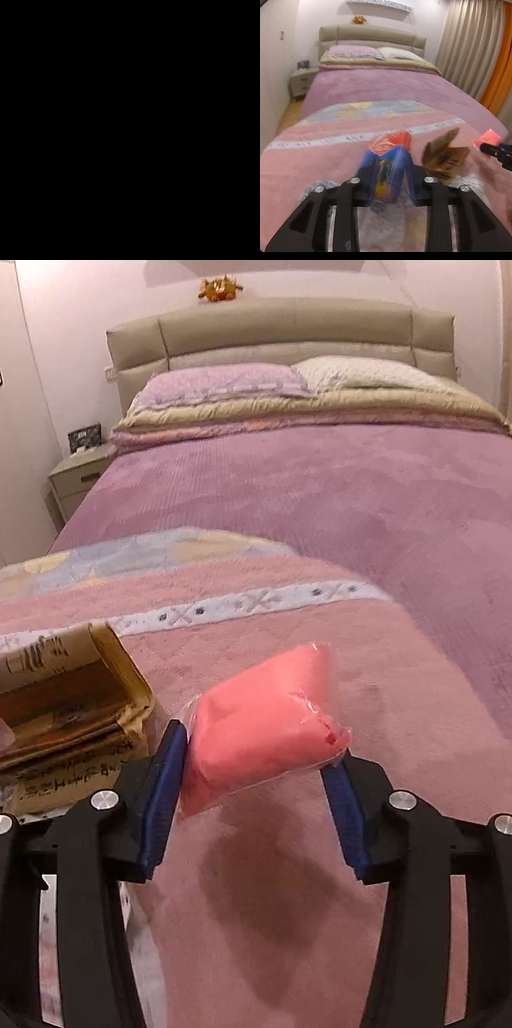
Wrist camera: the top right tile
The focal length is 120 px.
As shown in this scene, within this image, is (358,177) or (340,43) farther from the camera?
(340,43)

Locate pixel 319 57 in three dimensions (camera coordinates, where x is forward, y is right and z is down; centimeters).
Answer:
(137.0, -101.2, -103.3)

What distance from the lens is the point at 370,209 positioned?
0.388 ft

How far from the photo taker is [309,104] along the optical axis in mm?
601

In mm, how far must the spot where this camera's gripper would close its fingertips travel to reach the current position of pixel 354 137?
90

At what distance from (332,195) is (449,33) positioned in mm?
2819

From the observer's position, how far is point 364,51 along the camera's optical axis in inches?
48.01

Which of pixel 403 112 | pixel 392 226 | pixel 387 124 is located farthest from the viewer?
pixel 403 112

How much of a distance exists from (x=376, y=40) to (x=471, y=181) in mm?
2033

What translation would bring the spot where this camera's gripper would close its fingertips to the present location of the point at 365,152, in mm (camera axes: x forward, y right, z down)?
(47, -38, 2)

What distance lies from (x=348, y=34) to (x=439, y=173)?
1.97 meters

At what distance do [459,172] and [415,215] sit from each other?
109mm

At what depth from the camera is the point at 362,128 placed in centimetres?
21.6

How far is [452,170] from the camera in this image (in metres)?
0.14

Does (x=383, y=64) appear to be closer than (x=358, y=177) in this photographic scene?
No

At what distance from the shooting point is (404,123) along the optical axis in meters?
0.24

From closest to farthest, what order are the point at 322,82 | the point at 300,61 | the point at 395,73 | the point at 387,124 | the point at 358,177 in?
the point at 358,177 → the point at 387,124 → the point at 322,82 → the point at 395,73 → the point at 300,61

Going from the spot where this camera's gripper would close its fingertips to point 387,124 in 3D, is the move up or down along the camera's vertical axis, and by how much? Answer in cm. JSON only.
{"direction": "up", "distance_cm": 4.1}

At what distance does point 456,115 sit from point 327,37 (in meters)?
1.90

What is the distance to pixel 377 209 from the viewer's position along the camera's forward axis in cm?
11.9

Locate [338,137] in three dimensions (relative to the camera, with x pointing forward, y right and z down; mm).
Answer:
(189, -80, 19)

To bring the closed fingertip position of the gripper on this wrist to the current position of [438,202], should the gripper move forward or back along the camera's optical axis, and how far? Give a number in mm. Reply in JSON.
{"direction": "back", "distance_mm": 77}

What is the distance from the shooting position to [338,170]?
0.15m

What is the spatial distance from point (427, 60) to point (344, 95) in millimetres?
2266

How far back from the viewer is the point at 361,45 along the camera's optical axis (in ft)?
4.83

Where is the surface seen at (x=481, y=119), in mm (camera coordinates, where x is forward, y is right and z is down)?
(772, 805, -64)

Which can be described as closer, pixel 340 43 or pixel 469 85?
pixel 340 43
